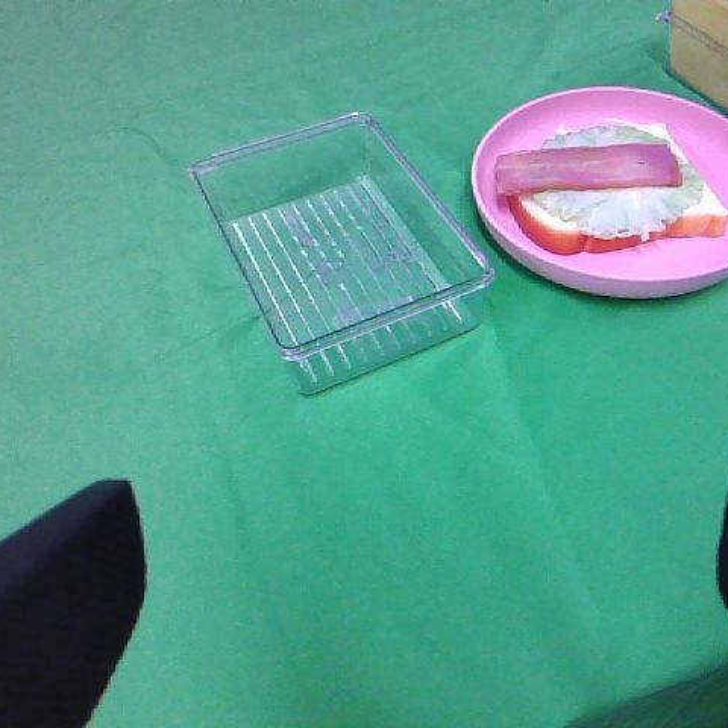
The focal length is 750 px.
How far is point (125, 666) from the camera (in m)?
0.345
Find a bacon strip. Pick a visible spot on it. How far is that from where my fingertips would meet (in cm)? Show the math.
Where the fingertips would meet: at (429, 527), depth ≈ 12.1 cm
Bacon strip: at (619, 166), depth ≈ 51.8 cm
Forward = object depth - fingertip depth = 51.8 - 12.1 = 39.7 cm
Right of the fingertips ≈ 13.1 cm
Down from the fingertips ≈ -14.5 cm
Straight-line distance = √(forward² + right² + down²) = √(39.7² + 13.1² + (-14.5)²) = 44.2 cm
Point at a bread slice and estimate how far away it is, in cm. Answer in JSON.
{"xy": [558, 235], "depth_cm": 49.8}
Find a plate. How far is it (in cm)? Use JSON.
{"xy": [672, 266], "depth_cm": 49.5}
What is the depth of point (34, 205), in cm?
56.0
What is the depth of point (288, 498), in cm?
39.7
